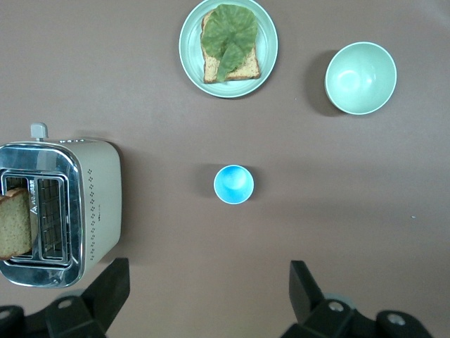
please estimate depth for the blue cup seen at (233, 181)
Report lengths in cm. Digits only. 60.1
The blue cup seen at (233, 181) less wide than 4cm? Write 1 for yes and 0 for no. 0
